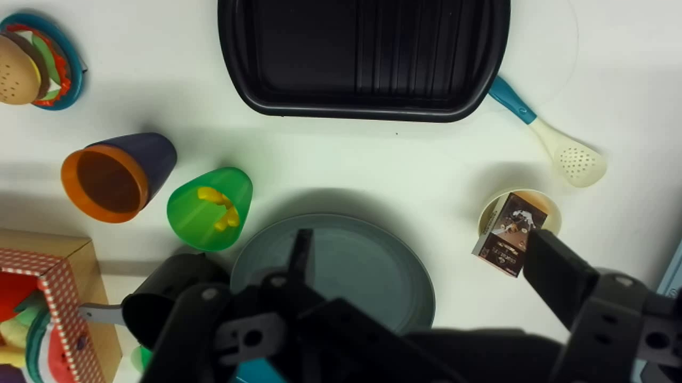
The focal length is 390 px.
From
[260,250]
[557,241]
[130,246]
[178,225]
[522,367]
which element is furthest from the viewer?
[130,246]

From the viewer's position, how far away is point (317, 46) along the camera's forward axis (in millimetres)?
377

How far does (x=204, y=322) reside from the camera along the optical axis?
9.7 centimetres

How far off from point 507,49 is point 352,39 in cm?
14.5

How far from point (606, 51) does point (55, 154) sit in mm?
603

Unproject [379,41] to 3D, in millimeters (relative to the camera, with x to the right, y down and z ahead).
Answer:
(34, -143, 369)

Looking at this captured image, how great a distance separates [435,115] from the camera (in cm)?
37.6

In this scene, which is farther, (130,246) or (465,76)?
(130,246)

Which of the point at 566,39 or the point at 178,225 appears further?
the point at 178,225

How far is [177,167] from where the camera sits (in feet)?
1.509

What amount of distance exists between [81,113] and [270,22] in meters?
0.250

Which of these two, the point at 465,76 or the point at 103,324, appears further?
the point at 103,324

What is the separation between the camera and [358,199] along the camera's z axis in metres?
0.452

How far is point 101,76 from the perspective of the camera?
1.382ft

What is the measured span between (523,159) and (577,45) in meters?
0.116

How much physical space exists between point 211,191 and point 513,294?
0.384 metres

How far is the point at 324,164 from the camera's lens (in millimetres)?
437

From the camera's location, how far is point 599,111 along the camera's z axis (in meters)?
0.379

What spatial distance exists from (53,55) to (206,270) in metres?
0.279

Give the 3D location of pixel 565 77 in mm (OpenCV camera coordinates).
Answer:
(210, -109, 369)

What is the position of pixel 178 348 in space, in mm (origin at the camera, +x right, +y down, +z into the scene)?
(-37, 35, 88)

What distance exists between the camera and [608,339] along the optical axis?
0.085 meters

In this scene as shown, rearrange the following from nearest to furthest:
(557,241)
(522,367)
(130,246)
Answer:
(522,367) < (557,241) < (130,246)
